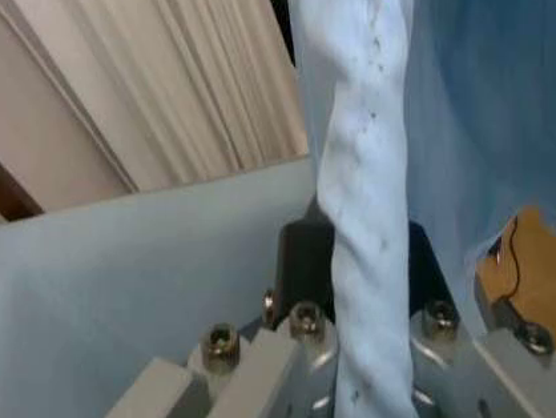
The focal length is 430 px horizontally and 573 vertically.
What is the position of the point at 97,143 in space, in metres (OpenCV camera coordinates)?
(-0.470, -0.129, 1.157)

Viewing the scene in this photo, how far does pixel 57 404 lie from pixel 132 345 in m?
0.171

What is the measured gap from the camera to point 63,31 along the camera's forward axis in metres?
1.017

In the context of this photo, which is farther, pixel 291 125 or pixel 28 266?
pixel 291 125

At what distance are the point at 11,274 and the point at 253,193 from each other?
0.369 m

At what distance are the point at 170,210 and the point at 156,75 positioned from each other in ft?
1.790

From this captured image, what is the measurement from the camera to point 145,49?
43.76 inches

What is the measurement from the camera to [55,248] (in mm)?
684

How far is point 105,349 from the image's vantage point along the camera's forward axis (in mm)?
742

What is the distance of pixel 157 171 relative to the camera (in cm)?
129.6

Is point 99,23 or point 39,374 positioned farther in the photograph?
point 99,23

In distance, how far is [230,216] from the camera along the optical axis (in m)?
0.696

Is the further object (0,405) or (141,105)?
(141,105)

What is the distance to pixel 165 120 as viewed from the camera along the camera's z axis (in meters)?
1.231

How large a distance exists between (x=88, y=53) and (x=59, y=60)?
0.214 feet

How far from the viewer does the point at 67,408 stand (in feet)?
2.092

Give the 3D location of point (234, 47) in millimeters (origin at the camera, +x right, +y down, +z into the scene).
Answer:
(-116, -330, 1189)

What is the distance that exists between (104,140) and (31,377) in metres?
0.656

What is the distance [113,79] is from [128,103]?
0.200 ft

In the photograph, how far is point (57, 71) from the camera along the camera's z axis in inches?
41.11

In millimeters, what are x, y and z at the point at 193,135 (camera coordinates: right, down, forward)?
(-246, -162, 1286)
